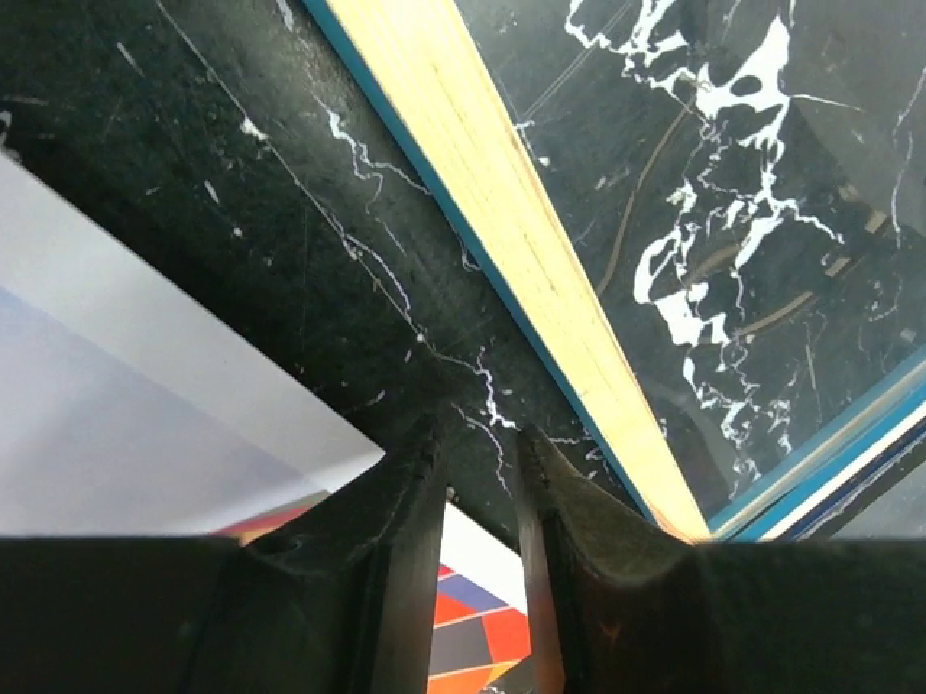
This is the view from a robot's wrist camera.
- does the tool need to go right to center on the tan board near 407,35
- no
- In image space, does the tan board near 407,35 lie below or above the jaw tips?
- above
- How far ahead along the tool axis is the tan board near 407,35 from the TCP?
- 2.3 cm
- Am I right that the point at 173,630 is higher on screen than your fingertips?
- no
